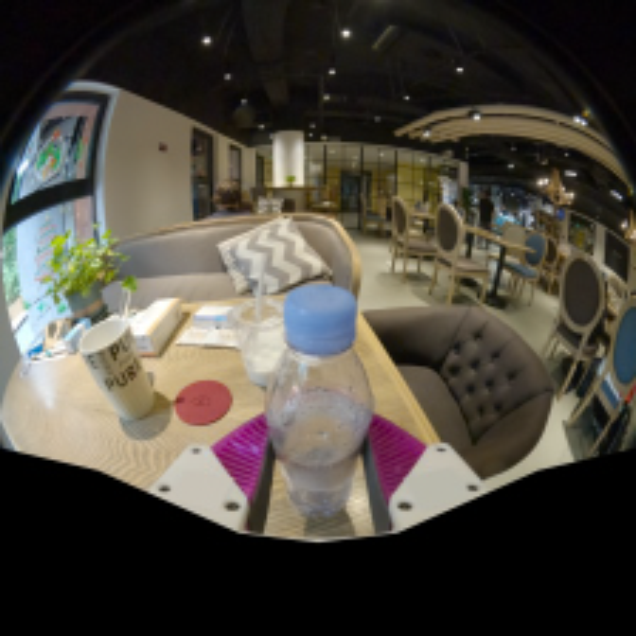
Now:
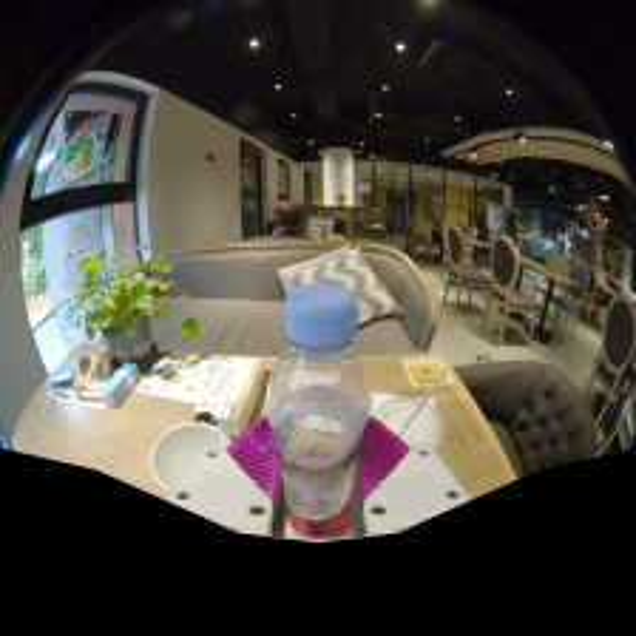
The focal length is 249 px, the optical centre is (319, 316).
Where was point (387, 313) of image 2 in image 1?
[316, 274]
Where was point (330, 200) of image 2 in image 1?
[280, 181]
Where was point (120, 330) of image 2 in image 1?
[78, 291]
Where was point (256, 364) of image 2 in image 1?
[173, 302]
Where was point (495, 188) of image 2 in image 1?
[450, 165]
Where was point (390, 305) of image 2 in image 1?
[319, 266]
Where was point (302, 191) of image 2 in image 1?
[254, 175]
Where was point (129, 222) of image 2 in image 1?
[88, 215]
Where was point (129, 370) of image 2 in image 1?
[84, 323]
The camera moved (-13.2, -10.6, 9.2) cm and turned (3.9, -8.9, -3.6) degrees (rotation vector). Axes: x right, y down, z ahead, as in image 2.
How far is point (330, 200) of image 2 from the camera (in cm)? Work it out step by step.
Same point in image 1: (280, 181)
Lens distortion: too large to triangulate
Depth ~ 465.9 cm
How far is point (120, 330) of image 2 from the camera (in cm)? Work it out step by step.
Same point in image 1: (78, 291)
Lens distortion: too large to triangulate
Depth ~ 42.4 cm
